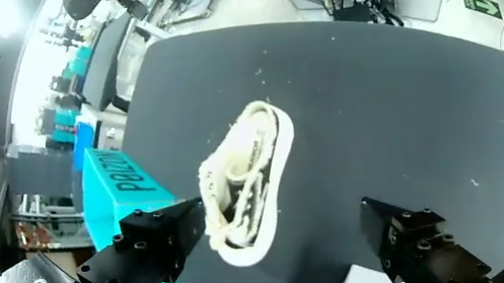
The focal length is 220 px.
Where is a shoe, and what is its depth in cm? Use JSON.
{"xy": [239, 177], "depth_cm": 29.2}
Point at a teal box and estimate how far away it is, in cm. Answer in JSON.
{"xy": [118, 188], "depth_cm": 35.3}
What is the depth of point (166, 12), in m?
2.052
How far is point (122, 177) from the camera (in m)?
0.417
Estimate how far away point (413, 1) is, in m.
0.706
